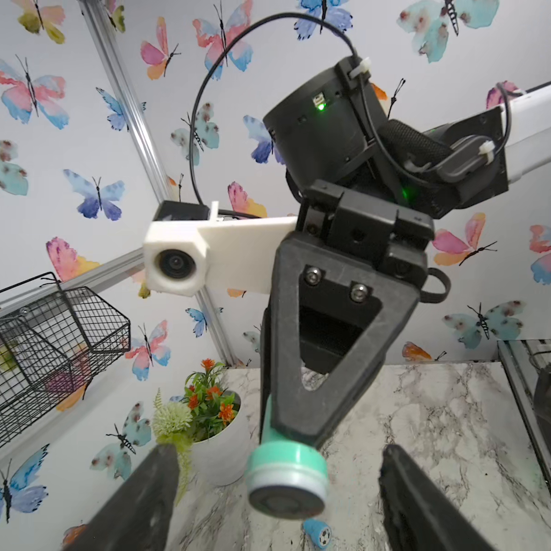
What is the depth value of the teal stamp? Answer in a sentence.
The teal stamp is at a depth of 7.9 cm.
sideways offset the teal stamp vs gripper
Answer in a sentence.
To line the gripper up with the teal stamp, it needs to move 0.3 cm to the right.
